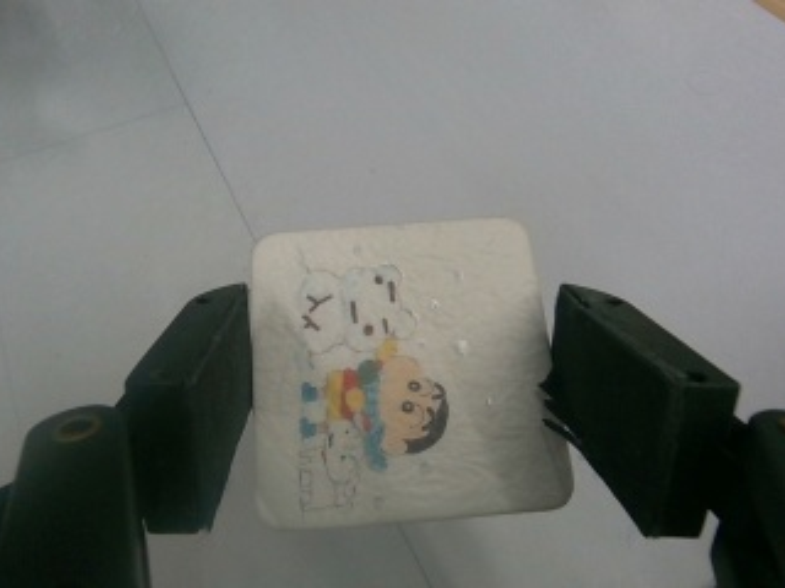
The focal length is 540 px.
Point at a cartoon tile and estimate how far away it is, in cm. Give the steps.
Pixel: (401, 327)
Endpoints: (394, 225), (416, 518)
Size in pixels = sqrt((416 - 394)**2 + (518 - 225)**2) = 294 px
Physical size ~ 4.7 cm
Distance = focal length * physical size / size in pixels = 540 * 4.7 / 294 = 8.6 cm
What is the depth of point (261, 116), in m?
0.234
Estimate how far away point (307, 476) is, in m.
0.081
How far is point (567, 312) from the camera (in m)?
0.085
